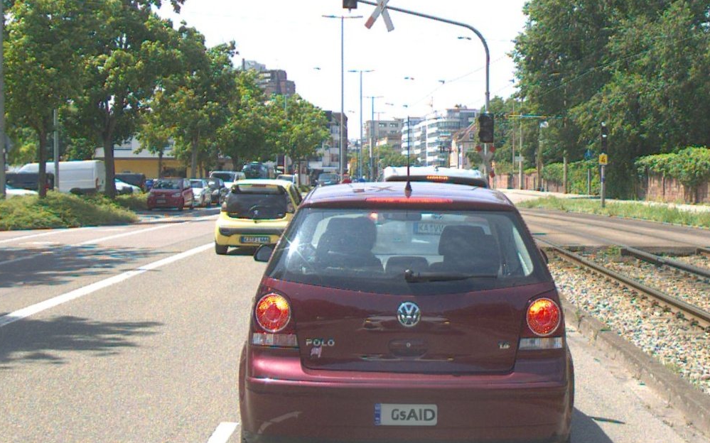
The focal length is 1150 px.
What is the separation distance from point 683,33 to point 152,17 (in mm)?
32666

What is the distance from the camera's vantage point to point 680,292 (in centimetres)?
1584

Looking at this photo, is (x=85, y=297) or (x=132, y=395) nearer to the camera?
(x=132, y=395)

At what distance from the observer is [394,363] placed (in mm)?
5056

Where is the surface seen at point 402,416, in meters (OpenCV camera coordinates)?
(0.21, 0.81, 5.03)

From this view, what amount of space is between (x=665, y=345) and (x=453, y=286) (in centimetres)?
602

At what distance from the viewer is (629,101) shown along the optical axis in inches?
2633

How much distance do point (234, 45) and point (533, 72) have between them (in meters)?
19.4

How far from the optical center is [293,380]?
208 inches

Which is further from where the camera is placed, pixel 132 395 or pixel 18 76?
pixel 18 76

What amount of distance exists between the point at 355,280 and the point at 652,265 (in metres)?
16.2

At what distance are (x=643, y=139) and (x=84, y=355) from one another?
2513 inches

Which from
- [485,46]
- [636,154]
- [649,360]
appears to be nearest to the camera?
[649,360]

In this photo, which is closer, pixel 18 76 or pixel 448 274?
pixel 448 274

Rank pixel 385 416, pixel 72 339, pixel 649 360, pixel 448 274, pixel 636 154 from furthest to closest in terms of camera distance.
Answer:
1. pixel 636 154
2. pixel 72 339
3. pixel 649 360
4. pixel 448 274
5. pixel 385 416

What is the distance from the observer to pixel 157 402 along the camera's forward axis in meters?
7.86

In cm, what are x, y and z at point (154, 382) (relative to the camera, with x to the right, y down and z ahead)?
(-147, 113, 859)

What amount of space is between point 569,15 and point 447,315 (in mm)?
69189

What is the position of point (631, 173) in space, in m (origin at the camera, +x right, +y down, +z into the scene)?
(16.77, -2.77, 68.89)

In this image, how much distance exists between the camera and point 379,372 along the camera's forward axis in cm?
511

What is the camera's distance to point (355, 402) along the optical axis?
5.10m

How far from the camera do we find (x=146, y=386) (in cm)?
844

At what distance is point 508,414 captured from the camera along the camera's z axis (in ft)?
16.8
